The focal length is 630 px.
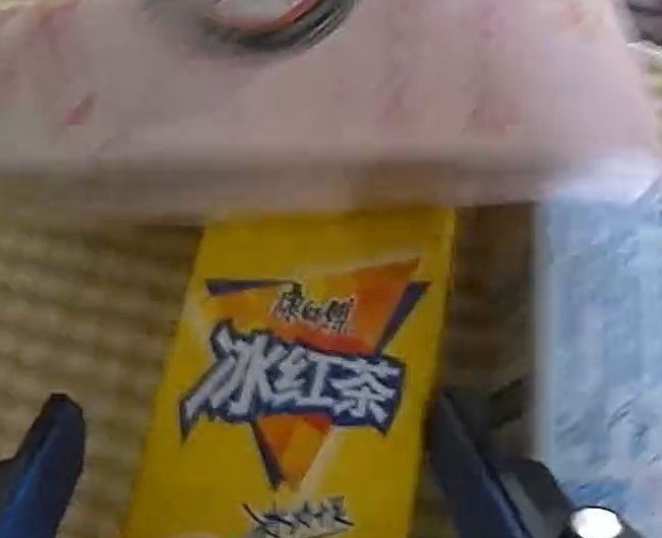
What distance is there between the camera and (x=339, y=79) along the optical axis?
11.4 cm

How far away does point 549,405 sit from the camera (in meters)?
0.111

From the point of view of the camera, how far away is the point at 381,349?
0.403ft

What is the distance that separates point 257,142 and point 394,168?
0.026 metres

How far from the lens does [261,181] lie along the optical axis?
0.123m

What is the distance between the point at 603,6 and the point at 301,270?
8.7cm

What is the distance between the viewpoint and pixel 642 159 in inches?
4.33

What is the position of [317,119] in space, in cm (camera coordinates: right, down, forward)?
(-0.2, -2.7, 11.3)

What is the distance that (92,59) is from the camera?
117 mm

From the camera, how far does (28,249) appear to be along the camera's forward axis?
174 millimetres

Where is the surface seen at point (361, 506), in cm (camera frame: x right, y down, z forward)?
(0.7, 4.5, 11.3)

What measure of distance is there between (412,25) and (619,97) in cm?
4.3

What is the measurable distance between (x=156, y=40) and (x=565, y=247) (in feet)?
0.305

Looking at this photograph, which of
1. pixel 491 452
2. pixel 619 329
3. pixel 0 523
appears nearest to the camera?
pixel 0 523

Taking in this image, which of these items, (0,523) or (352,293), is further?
(352,293)

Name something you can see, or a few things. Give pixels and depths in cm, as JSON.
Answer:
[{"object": "yellow iced-tea carton", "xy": [273, 500], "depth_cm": 11.3}, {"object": "light blue carton", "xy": [618, 338], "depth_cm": 11.6}, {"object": "pale pink box", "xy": [313, 94], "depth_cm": 11.4}]

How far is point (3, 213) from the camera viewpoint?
0.179m
